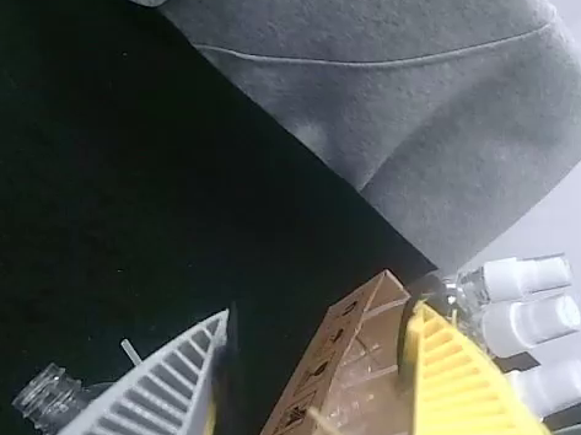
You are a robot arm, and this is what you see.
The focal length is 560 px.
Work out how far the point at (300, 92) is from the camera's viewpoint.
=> 445 millimeters
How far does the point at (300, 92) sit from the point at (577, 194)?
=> 513 millimeters
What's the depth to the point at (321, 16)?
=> 388 millimeters
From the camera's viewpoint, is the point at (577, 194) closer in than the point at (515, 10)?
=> no
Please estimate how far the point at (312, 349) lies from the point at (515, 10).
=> 251 millimeters
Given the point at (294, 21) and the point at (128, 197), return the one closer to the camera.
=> the point at (128, 197)
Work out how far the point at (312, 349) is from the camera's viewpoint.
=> 324 millimeters
